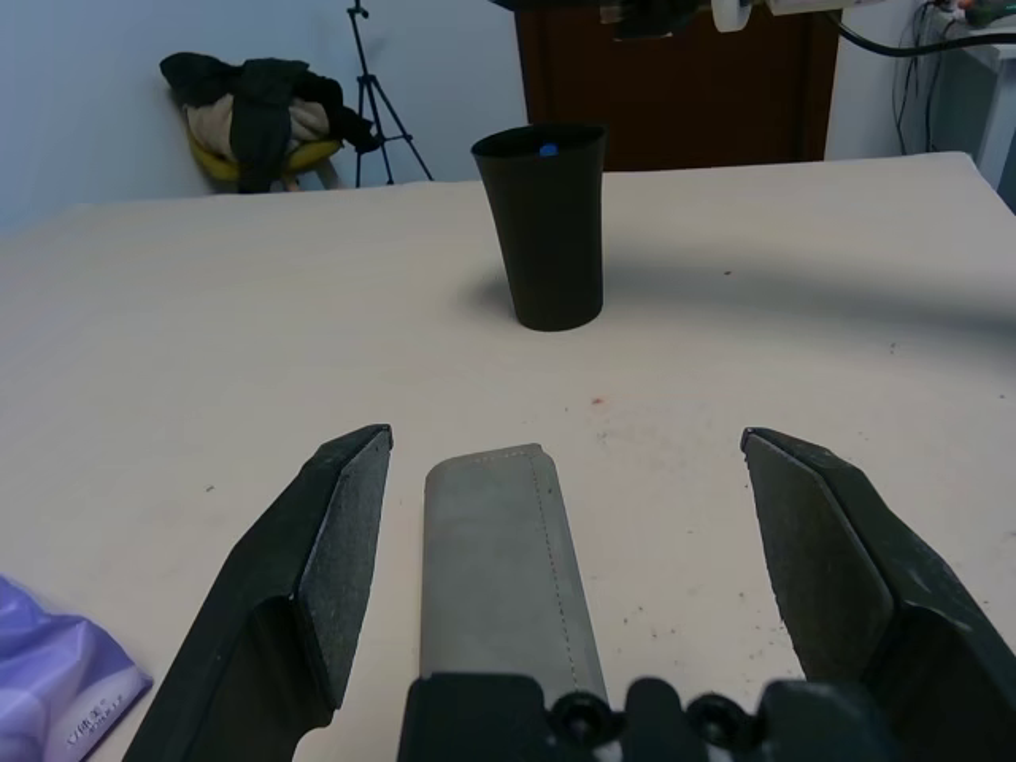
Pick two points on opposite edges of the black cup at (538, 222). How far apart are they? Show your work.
Real size ≈ 13.2 cm
Edge pixels: (538, 126), (538, 329)
Size in the image = 329 - 126 = 203 px
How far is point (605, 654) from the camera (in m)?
0.217
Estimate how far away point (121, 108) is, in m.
1.384
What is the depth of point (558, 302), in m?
0.398
